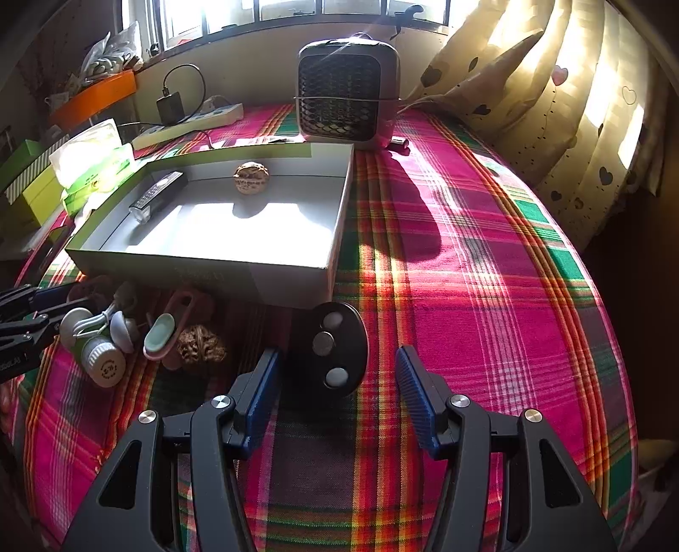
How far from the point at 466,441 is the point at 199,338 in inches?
4.40

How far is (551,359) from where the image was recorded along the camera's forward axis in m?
0.116

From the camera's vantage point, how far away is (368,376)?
11.9 cm

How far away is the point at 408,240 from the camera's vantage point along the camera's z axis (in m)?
0.177

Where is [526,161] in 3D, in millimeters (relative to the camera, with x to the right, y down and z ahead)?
(454, -296, 449)

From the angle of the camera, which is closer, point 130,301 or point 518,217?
point 130,301

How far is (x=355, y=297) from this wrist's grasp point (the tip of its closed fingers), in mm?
36

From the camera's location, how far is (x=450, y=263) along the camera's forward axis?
0.537 feet

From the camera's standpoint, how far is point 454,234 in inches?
7.14

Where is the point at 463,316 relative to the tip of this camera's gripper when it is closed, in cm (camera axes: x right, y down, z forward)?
(7.2, -1.8, 0.9)

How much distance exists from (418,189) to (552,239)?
0.471 feet

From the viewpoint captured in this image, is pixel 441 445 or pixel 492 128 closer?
pixel 441 445

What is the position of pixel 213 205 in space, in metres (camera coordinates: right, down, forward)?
(-0.109, -0.070, 0.205)

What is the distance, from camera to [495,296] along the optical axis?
14.6 cm

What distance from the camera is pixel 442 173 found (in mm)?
243

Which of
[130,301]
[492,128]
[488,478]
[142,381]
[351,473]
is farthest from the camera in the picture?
[492,128]

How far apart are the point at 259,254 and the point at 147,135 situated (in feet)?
1.593

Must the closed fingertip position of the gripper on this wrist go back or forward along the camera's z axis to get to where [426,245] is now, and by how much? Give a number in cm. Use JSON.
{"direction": "forward", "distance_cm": 4.5}

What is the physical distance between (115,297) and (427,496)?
0.206 metres

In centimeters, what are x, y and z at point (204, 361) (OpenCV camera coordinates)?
(-5.9, 3.4, 10.3)

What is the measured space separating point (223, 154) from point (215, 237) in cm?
10.1

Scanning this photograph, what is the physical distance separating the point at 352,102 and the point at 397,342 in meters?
0.231

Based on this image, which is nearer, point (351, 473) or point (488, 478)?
point (488, 478)

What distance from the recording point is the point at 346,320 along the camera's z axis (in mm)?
110

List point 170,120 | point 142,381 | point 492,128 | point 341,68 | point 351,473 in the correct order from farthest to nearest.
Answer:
point 492,128 > point 170,120 > point 341,68 > point 142,381 > point 351,473

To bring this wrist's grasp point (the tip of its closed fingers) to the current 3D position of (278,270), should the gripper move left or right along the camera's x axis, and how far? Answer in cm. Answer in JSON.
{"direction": "left", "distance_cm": 2.7}

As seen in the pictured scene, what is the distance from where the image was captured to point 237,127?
1.184 feet
